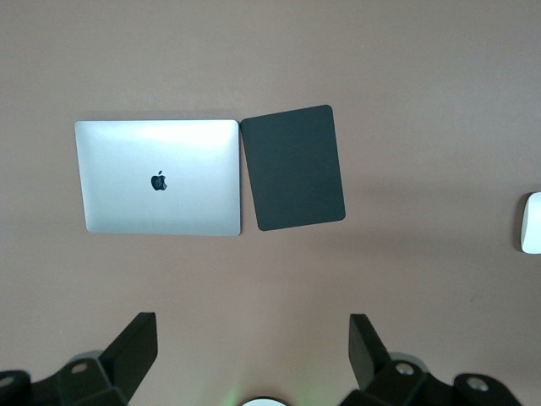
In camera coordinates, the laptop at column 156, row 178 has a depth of 600 millimeters.
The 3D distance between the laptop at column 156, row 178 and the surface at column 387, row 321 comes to 519 millimeters.
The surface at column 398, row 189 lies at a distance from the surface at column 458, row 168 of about 110 millimeters.
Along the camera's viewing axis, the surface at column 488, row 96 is 552 millimeters out.
